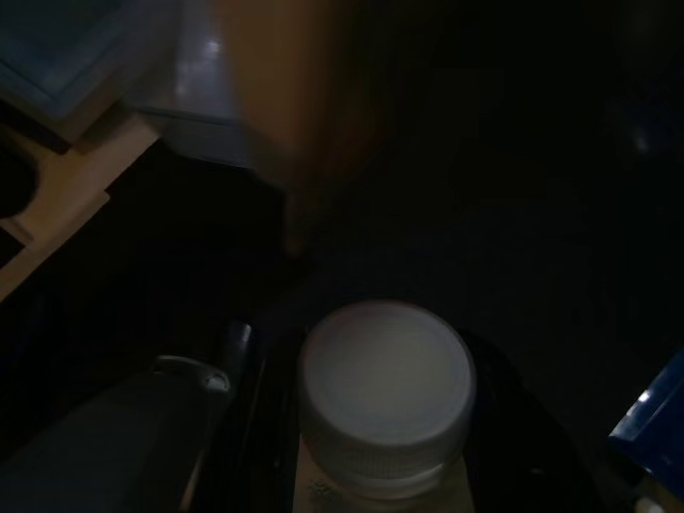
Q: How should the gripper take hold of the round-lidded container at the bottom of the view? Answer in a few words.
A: Gently, around its sides
Q: Need to know the nearer one: the white-capped bottle at x=385, y=389 or pixel x=648, y=388.
A: white-capped bottle at x=385, y=389
Q: Is it more than 38 millimetres from the camera to pixel x=447, y=350? (yes/no)
A: yes
Q: Let me know the depth of pixel x=399, y=479. Use mm. No need to be exact. Digits only.
A: 72
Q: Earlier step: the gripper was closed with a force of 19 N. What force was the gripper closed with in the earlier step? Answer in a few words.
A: 19 N
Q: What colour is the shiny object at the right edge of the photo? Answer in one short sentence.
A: It is blue.
Q: Which is farther away in this picture, pixel x=355, y=407 or pixel x=461, y=267?
A: pixel x=461, y=267
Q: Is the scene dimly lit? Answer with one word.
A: Yes
